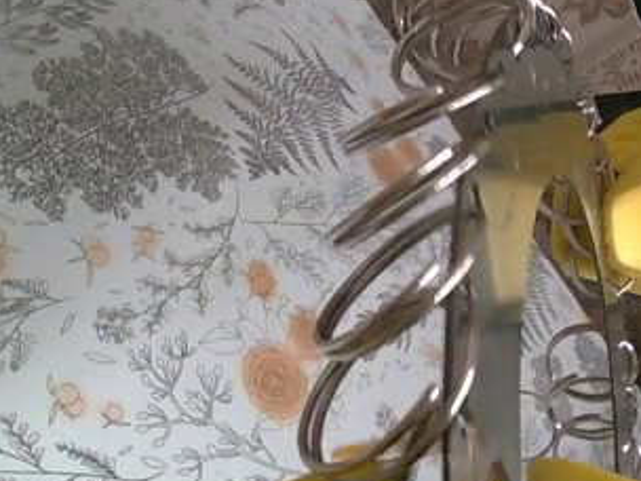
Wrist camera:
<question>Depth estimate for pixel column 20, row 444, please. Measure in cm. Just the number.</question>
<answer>31.5</answer>
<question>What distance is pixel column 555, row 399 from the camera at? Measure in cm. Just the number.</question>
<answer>58.6</answer>
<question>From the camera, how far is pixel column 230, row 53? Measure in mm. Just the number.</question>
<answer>516</answer>
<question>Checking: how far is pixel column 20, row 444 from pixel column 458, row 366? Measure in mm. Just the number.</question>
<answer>267</answer>
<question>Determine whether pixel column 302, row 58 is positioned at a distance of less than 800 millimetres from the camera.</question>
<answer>yep</answer>
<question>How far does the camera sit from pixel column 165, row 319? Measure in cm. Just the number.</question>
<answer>38.5</answer>
